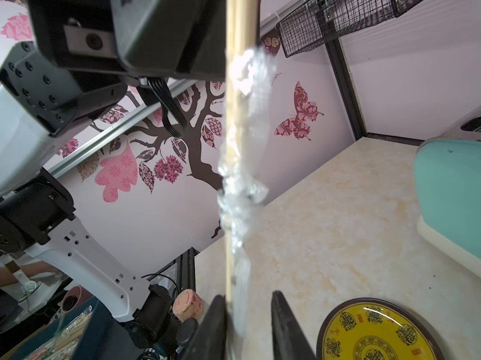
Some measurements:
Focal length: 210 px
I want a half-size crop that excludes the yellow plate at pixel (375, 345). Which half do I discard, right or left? right
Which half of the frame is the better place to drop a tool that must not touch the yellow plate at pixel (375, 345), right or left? left
